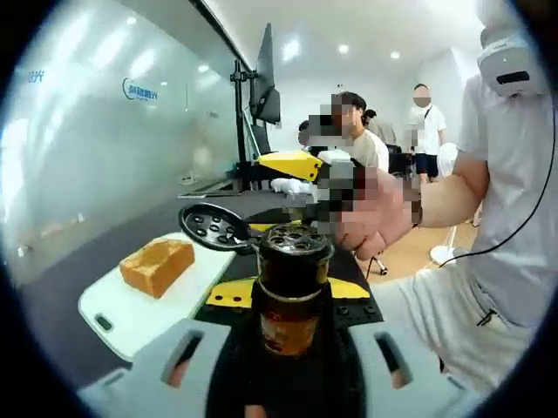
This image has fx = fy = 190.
Estimate how far from the lens the surface at column 323, row 303 is.
A: 5.5 centimeters
B: 14.2 centimeters
C: 8.8 centimeters

C

Straight-line distance, the surface at column 261, row 57 to the surface at column 157, row 172?
A: 140.4 centimeters
B: 23.2 centimeters
C: 77.1 centimeters
D: 42.3 centimeters

C

How far apart are the surface at column 370, row 318 and the surface at column 232, row 97 in real space, point to point?
A: 829.6 centimeters
B: 202.8 centimeters
C: 410.2 centimeters
D: 100.3 centimeters

B

Need the camera-distance difference: the surface at column 157, row 172 minus the surface at column 370, row 318.
A: 32.7 centimeters
B: 64.8 centimeters

B

In this photo, does the surface at column 202, row 142 lie less than 55 centimeters from the point the shot was taken from?
A: No
B: Yes

A

